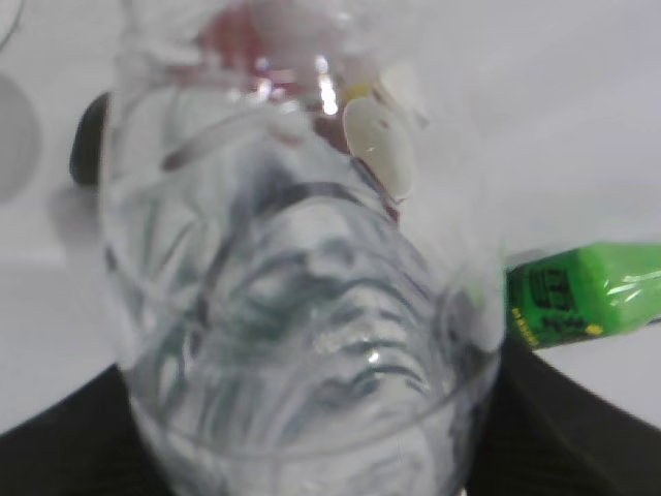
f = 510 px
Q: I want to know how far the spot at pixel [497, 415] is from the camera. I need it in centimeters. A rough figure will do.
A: 8 centimeters.
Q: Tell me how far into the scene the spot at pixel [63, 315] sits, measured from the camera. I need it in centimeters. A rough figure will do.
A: 23 centimeters.
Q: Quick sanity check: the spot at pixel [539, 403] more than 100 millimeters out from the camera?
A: No.
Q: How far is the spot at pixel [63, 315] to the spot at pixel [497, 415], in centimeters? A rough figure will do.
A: 21 centimeters.
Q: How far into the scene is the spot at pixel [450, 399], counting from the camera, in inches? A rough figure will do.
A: 4 inches.
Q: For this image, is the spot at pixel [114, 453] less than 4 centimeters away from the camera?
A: No.
